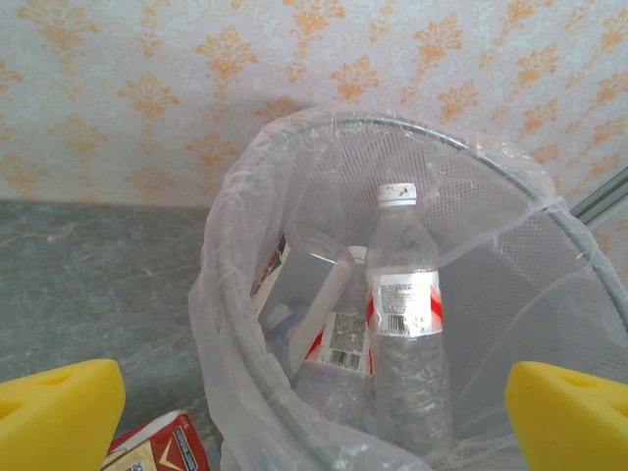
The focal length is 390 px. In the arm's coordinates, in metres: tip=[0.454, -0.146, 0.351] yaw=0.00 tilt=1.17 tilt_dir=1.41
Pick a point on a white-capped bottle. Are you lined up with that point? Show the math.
White-capped bottle: pixel (404, 324)
Where the gripper would land if lowered straight down: (235, 456)
Error right in the image ≈ 0.124 m
Error up in the image ≈ 0.103 m
Image right, in the arm's axes = (cos(yaw), sin(yaw)) = (cos(0.00), sin(0.00)) = (1.000, 0.000)
Image up, in the arm's axes = (-sin(yaw), cos(yaw)) = (0.000, 1.000)
Move = error right × image right + error up × image up = 0.124 × (1.000, 0.000) + 0.103 × (0.000, 1.000) = (0.124, 0.103) m
Target = tip + move = (0.454, -0.146) + (0.124, 0.103) = (0.578, -0.043) m
Length of the move = √(0.124² + 0.103²) = 0.161 m
Lined up (within 0.02 m)? 0.161 ≥ 0.02, so no
